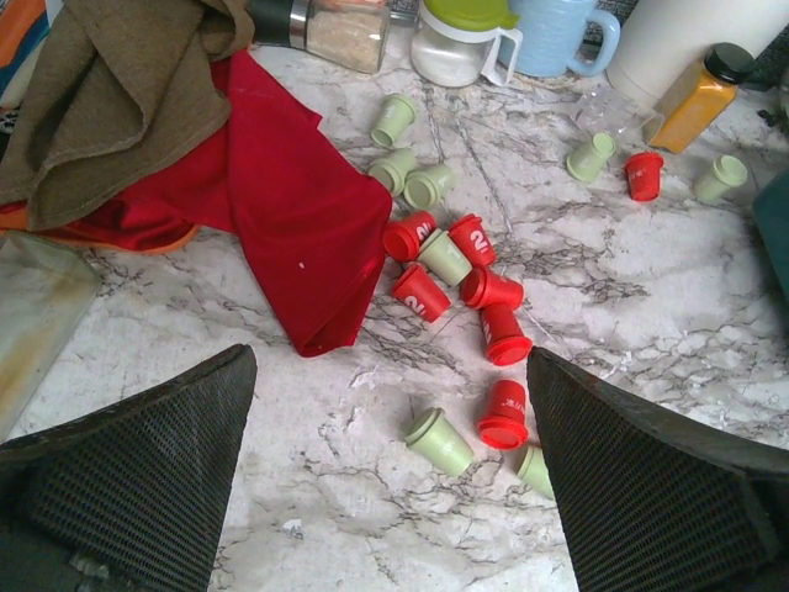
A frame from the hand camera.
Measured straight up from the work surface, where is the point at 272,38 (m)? ~0.017 m
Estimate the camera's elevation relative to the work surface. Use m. ~0.352 m
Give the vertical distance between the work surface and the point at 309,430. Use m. ~0.000 m
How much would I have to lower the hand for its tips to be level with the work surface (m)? ~0.210 m
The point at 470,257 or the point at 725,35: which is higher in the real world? the point at 725,35
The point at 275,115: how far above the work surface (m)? ~0.034 m
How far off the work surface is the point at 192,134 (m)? ~0.043 m
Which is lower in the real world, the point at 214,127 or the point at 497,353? the point at 497,353
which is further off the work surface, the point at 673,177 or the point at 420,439 the point at 420,439
